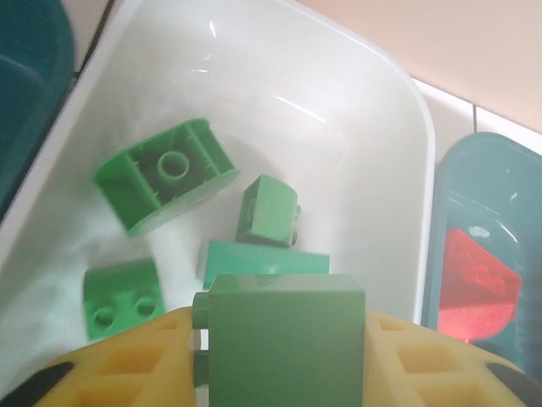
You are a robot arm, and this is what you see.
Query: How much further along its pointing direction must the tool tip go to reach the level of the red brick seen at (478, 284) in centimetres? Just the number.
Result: 9.6
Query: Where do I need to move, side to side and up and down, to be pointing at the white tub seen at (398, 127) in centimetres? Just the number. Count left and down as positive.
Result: [-7.2, -2.7]
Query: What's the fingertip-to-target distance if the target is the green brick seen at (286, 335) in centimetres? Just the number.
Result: 1.6
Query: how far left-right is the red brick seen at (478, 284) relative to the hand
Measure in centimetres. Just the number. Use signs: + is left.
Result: -12.9
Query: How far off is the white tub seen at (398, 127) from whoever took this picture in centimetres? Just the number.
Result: 19.3
